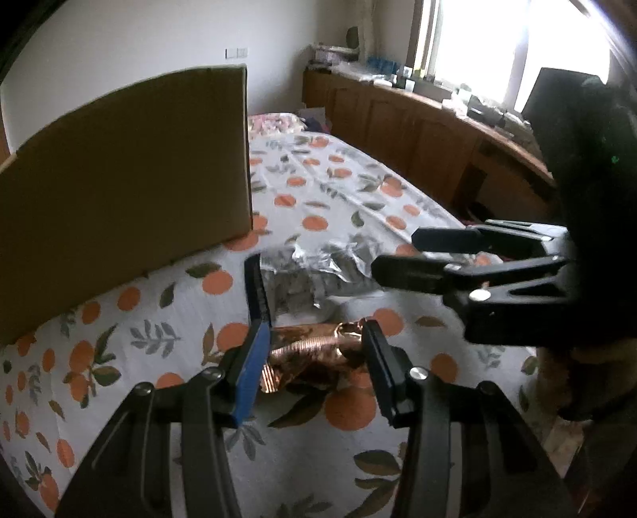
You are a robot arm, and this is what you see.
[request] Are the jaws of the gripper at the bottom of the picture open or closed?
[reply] Open
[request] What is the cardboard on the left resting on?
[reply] A fruit-patterned cloth
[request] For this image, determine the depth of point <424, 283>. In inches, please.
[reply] 4.4 inches
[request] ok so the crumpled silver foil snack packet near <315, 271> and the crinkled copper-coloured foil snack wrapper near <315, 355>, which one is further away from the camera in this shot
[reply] the crumpled silver foil snack packet
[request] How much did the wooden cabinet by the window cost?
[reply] I can't tell its price from the photo.
